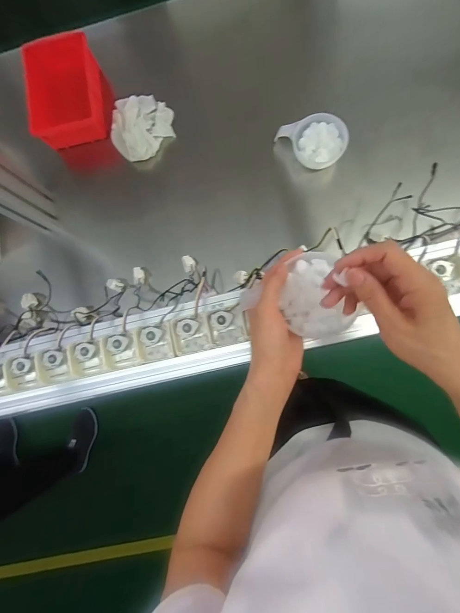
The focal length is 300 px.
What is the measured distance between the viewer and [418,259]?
39.3cm

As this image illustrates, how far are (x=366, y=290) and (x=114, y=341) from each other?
0.341 metres

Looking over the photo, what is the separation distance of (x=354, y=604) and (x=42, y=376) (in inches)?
17.37

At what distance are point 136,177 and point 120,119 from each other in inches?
10.99

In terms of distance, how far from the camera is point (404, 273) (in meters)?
0.240

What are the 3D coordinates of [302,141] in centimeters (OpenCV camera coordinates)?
(13.9, -31.8, 58.0)

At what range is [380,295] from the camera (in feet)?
0.831

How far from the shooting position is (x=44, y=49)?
623mm

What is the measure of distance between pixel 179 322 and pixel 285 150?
42.9cm

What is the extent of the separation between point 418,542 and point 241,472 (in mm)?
162

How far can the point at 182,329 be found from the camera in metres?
0.432

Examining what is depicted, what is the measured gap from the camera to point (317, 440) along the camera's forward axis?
1.363 ft

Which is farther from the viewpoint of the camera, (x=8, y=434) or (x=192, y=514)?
(x=8, y=434)

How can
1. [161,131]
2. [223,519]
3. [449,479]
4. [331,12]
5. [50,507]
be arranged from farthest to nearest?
[331,12] → [50,507] → [161,131] → [223,519] → [449,479]

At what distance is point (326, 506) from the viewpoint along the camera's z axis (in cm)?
21.7

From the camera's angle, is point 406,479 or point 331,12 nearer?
point 406,479

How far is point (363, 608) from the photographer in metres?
0.160

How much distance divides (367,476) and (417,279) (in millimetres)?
158

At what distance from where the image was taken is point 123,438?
1.313 metres

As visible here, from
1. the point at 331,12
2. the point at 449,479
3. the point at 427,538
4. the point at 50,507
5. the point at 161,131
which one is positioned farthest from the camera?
the point at 331,12

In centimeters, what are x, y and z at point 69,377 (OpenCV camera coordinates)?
(-23.6, 10.4, 44.3)

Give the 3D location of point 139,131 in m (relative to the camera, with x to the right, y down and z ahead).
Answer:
(-0.179, -0.345, 0.595)

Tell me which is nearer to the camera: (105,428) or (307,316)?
(307,316)
